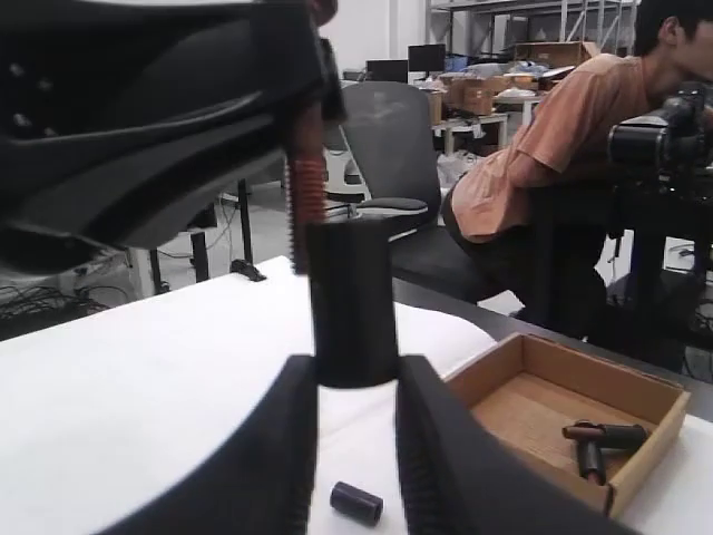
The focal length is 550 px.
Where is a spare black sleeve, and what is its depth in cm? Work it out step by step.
Pixel: (357, 503)
Endpoints: (331, 494), (380, 515)
Size in the image = √((380 − 331)² + (515 − 494)²) = 53 px
Real size ≈ 3.7 cm
Distance = focal length × real size / size in the image = 550 × 3.7 / 53 = 38.4 cm
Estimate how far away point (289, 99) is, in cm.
12.1
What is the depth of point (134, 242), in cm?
12.6
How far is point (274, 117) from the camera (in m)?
0.122
